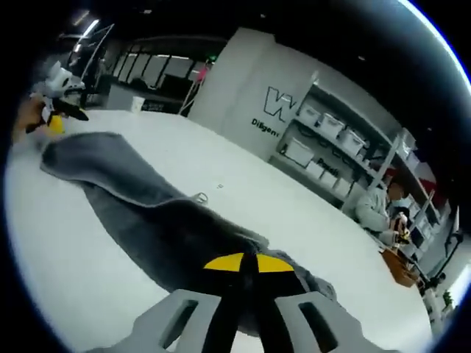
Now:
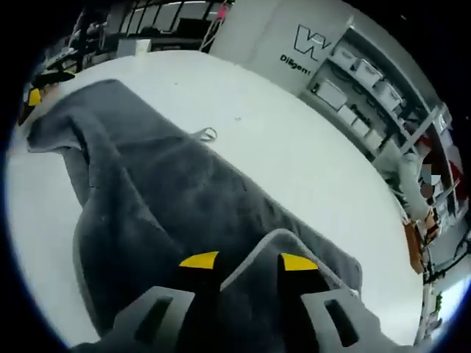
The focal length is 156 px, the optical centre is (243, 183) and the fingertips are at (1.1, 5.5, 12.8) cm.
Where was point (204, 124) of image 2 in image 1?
[197, 189]
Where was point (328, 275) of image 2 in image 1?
[303, 279]
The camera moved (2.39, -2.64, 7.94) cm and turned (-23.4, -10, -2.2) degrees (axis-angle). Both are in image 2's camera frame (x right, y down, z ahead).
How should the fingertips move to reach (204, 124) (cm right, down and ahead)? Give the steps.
Match in image 1: (197, 189)
Lens distortion: small
Without the rotation = (197, 189) rotated by (23.4, 10, 2.2) degrees = (225, 122)
Shift in x = 225 - 204 = 21 px
Pixels from centre = 225 - 243 = -18 px
Depth = (focal length · move right - pixels from centre · move ahead) / shift = (156 · 2.39 - (-18) · 7.94) / 21 = (372.84 - (-142.92)) / 21 = 515.76 / 21 = 24.6 cm
Right of the camera ≈ -6.6 cm
Down from the camera ≈ -10.0 cm
From the fingertips = (right, down, depth) - fingertips = (-6.6, -10.0, 24.6) - (1.1, 5.5, 12.8) = (-7.7, -15.5, 11.8) cm
Is that point where the fingertips would close? no
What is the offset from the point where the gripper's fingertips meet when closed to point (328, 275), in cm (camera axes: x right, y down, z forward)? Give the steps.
Match in image 1: (303, 279)
Lens distortion: too large to triangulate
Depth ≈ 15.1 cm
Right of the camera ≈ 10.7 cm
Down from the camera ≈ 11.6 cm
From the fingertips = (right, down, depth) - fingertips = (10.7, 11.6, 15.1) - (1.1, 5.5, 12.8) = (9.6, 6.1, 2.3) cm
Is that point where the fingertips would close? no
